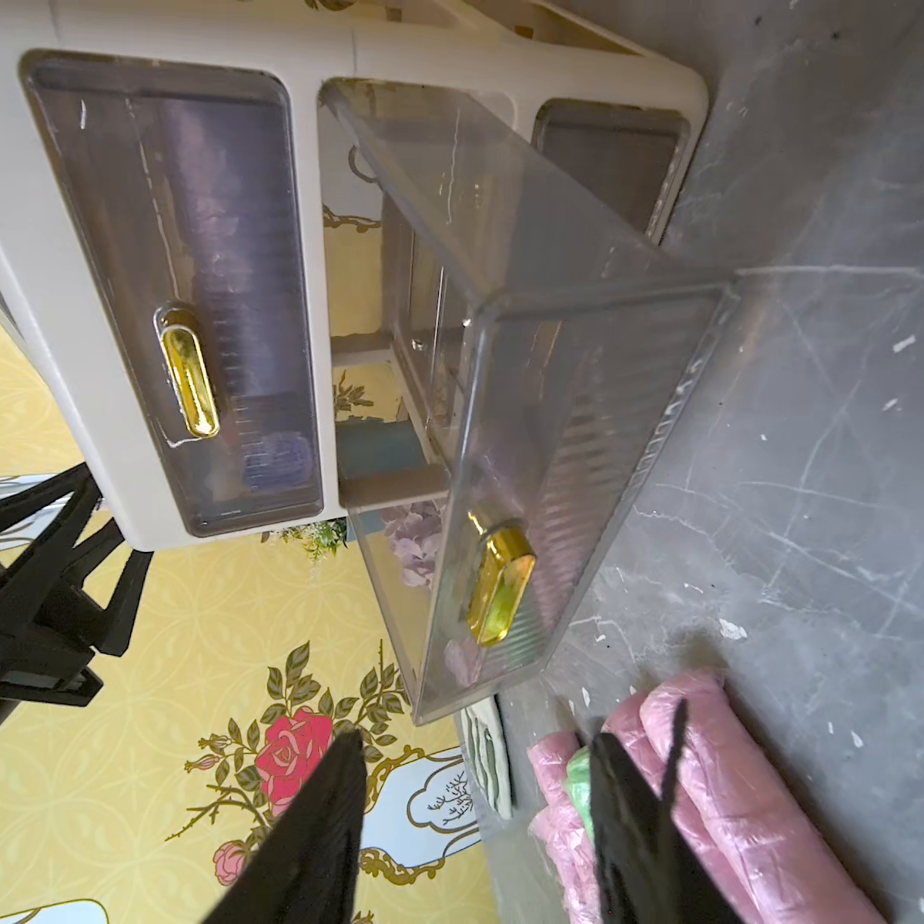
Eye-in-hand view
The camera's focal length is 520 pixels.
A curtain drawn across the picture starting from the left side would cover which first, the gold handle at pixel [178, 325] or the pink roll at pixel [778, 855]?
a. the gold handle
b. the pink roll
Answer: a
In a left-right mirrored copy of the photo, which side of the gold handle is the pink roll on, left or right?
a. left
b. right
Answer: a
